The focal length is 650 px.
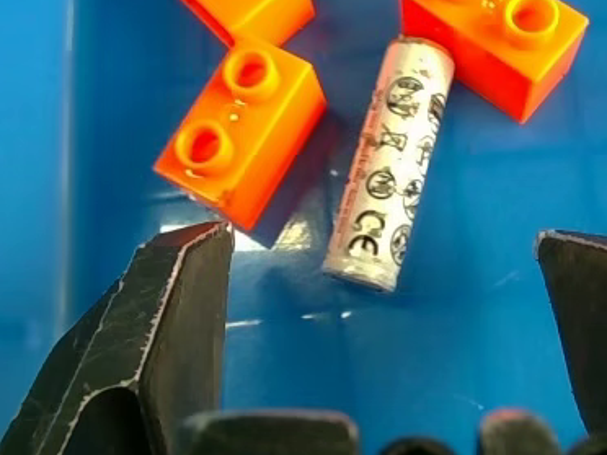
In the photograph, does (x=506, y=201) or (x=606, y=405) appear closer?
(x=606, y=405)

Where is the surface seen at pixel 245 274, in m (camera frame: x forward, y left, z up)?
(0.144, 0.013, -0.011)

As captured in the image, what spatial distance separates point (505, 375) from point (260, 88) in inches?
2.97

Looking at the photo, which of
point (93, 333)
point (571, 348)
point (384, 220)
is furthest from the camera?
point (384, 220)

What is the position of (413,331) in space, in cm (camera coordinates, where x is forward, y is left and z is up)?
(13.4, -2.3, -2.2)

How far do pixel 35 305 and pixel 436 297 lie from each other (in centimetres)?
8.6

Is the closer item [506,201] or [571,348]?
[571,348]

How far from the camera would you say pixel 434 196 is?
5.54 inches

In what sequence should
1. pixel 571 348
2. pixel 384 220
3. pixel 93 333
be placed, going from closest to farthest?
1. pixel 93 333
2. pixel 571 348
3. pixel 384 220

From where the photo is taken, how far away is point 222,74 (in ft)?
0.427

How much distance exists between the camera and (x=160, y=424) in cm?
6.7

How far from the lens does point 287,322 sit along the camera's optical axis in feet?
0.459

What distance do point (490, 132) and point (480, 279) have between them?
0.033 m

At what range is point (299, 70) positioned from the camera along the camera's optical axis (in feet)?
0.423

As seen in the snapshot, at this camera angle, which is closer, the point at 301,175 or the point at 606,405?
the point at 606,405

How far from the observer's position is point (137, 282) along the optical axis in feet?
0.256

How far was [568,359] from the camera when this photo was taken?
0.328 ft

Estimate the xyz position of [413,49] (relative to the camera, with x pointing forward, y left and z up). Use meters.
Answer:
(0.133, -0.023, 0.037)

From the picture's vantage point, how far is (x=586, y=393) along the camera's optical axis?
8.9 cm

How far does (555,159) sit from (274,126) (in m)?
0.061

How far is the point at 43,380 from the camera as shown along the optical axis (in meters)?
0.066

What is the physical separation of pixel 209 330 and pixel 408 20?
0.085m
